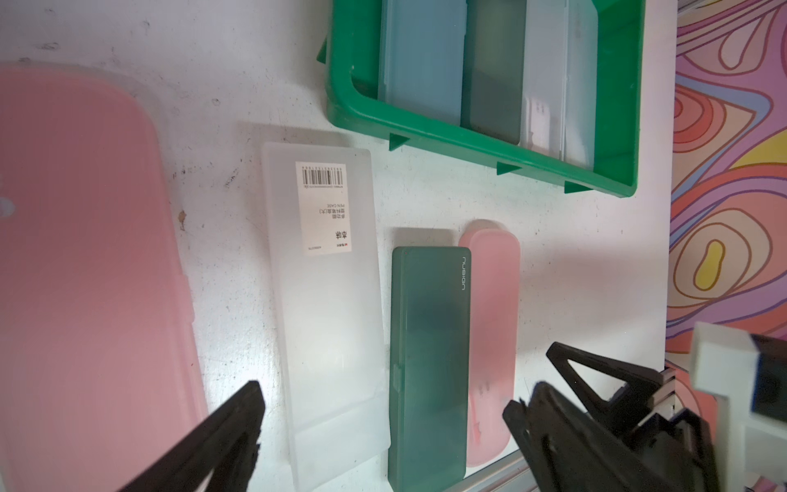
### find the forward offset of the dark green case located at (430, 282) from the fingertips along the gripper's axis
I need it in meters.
Approximately 0.125 m

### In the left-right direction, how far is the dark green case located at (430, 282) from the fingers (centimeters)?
3.0 cm to the right

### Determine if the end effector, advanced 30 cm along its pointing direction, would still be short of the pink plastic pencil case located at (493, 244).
Nope

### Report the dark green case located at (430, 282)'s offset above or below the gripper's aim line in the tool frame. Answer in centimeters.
4.1 cm down

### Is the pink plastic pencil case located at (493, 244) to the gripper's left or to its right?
Right

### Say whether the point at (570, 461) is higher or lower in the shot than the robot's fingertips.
Lower

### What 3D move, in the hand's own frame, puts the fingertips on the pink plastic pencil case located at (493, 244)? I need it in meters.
0.097 m to the right, 0.036 m down and 0.177 m forward

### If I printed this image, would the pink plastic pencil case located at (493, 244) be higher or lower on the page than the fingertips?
Higher

